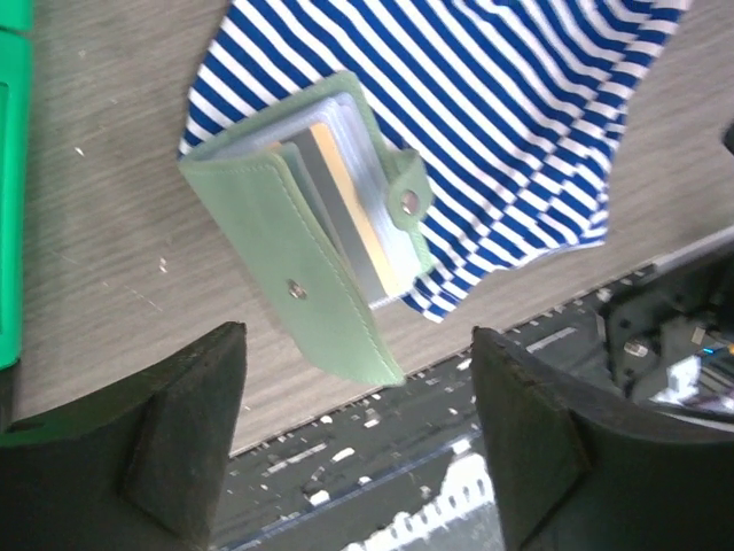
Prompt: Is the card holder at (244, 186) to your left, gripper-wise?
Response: yes

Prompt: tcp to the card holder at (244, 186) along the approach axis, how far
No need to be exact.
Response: Roughly 5 cm.

